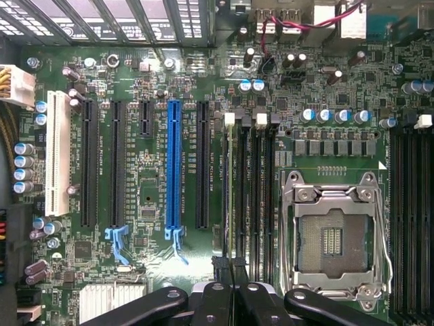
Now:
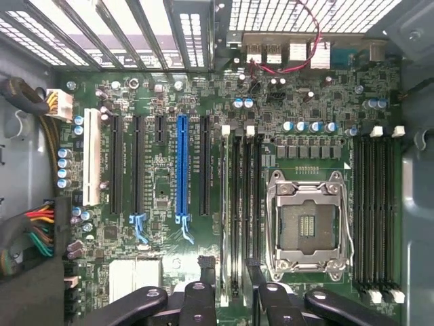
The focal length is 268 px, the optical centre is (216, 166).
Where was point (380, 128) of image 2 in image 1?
[429, 116]
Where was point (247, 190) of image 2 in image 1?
[256, 196]
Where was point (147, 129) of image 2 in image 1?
[130, 118]
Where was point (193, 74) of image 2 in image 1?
[188, 49]
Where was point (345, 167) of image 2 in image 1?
[380, 167]
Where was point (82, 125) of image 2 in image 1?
[45, 113]
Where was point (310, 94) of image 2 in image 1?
[337, 73]
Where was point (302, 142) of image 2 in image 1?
[326, 136]
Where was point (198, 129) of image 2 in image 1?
[194, 118]
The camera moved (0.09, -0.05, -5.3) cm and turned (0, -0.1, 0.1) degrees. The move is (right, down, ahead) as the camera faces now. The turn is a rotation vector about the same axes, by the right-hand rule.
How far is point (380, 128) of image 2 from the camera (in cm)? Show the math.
Match in image 1: (429, 116)
Lens distortion: small
Corrected for the turn = (429, 116) rotated by (0, 0.1, -0.1) degrees = (430, 116)
Disparity in x = 430 - 380 = 50 px
Pixels from centre = 430 - 216 = 214 px
Depth = (focal length * move right - pixels from centre * move ahead) / disparity = (268 * 0.09 - 214 * (-5.3)) / 50 = (24.12 - (-1134.2)) / 50 = 1158.32 / 50 = 23.2 cm
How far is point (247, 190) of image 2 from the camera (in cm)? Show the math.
Match in image 1: (256, 196)
Lens distortion: small
Corrected for the turn = (256, 196) rotated by (0, 0.1, -0.1) degrees = (257, 196)
Disparity in x = 257 - 247 = 10 px
Pixels from centre = 257 - 216 = 41 px
Depth = (focal length * move right - pixels from centre * move ahead) / disparity = (268 * 0.09 - 41 * (-5.3)) / 10 = (24.12 - (-217.3)) / 10 = 241.42 / 10 = 24.1 cm
